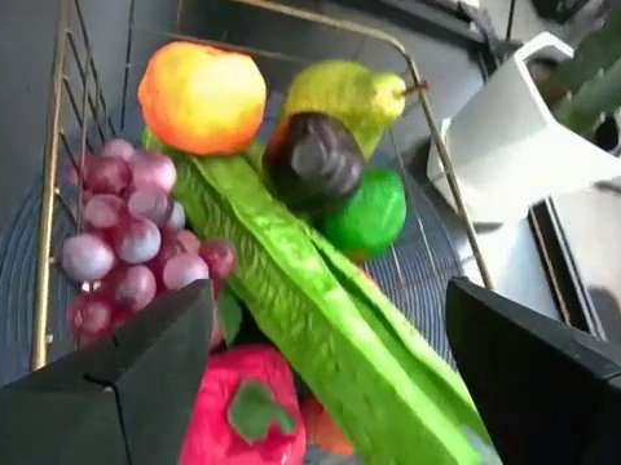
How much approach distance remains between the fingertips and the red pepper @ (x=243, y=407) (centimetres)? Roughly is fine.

6

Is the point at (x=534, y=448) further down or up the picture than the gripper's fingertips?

down

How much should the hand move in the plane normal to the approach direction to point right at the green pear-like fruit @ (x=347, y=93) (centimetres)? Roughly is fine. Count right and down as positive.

2, -4

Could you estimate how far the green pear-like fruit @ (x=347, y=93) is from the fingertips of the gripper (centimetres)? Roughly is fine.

16

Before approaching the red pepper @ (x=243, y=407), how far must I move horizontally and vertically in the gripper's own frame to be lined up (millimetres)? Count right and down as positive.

-36, 89

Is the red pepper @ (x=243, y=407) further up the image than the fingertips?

no

